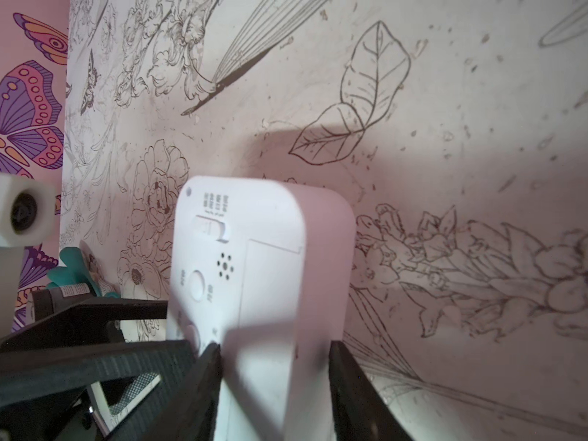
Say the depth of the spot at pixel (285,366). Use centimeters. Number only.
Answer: 8.0
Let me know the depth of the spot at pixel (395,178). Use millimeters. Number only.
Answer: 106
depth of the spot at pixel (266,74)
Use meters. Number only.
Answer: 0.145
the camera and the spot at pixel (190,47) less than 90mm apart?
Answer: no
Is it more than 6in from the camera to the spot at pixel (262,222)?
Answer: no
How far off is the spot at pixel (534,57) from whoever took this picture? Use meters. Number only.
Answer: 0.083
